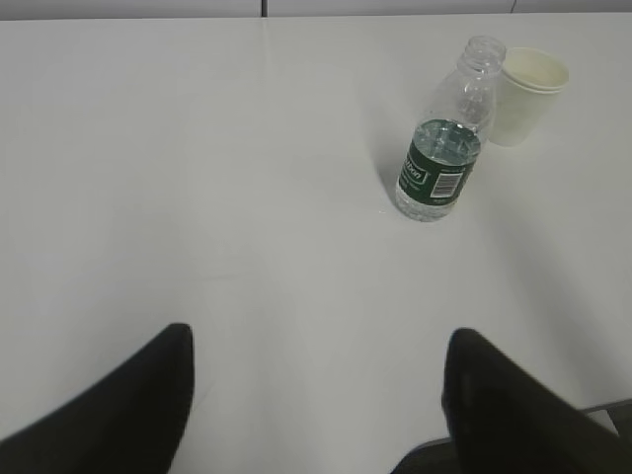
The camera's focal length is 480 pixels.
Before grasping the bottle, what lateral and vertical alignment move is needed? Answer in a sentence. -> The move is 10.4 cm right and 0.5 cm up.
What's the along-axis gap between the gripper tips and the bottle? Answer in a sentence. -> I'd say 29.4 cm.
